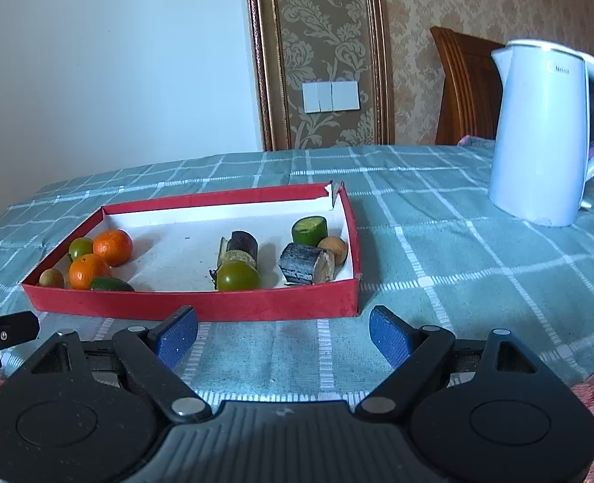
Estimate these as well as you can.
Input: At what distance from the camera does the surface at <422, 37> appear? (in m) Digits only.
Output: 0.904
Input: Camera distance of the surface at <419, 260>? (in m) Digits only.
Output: 0.290
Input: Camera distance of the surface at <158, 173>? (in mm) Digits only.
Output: 622
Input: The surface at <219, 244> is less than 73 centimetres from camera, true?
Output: Yes
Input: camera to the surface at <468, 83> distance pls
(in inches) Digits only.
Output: 35.4
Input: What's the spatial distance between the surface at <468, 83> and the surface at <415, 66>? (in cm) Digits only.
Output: 19.6
